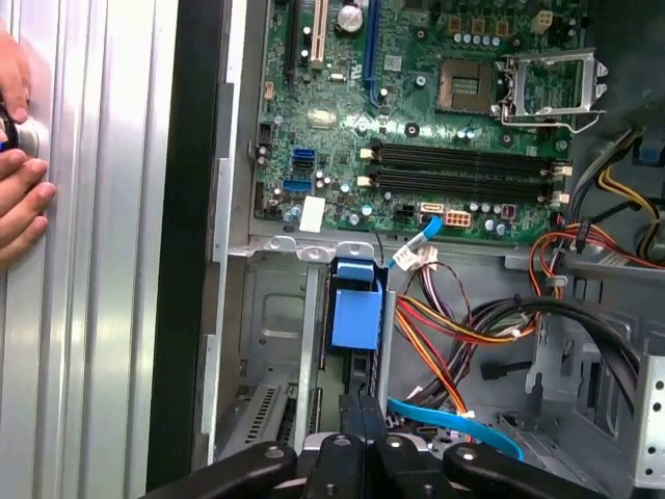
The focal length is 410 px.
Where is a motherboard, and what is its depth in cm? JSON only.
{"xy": [405, 114], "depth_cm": 32.3}
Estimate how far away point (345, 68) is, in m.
0.32
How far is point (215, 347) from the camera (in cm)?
17.9
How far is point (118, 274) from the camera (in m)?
0.35
